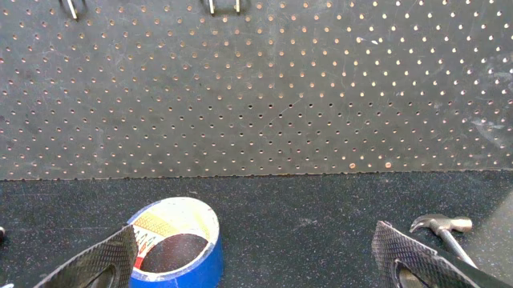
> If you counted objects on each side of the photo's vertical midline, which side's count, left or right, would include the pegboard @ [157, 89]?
left
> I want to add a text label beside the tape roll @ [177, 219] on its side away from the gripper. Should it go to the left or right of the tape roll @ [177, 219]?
left
